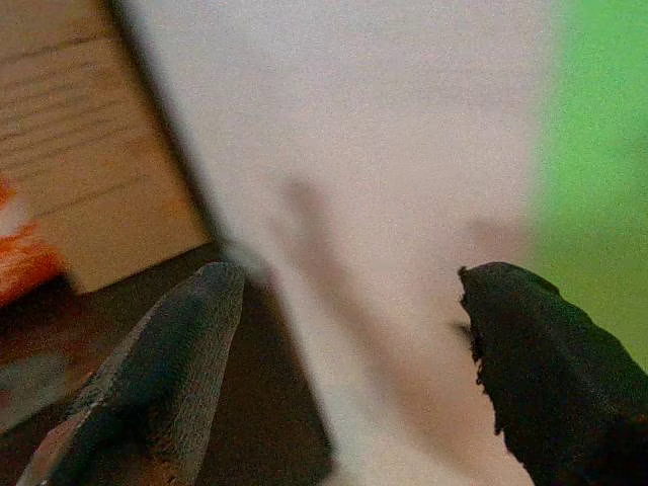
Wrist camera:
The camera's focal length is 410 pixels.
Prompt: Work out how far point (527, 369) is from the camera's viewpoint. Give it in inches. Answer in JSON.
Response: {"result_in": 2.9}

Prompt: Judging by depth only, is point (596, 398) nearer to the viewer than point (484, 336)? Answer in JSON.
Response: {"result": true}

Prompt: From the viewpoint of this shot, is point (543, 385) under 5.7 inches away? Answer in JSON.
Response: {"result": true}

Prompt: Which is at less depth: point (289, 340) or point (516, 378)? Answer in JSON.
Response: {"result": "point (516, 378)"}

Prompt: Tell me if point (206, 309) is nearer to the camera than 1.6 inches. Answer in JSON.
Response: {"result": false}

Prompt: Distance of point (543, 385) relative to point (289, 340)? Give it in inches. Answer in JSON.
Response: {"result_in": 20.9}

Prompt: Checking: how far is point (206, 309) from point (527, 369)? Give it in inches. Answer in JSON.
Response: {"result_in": 2.3}

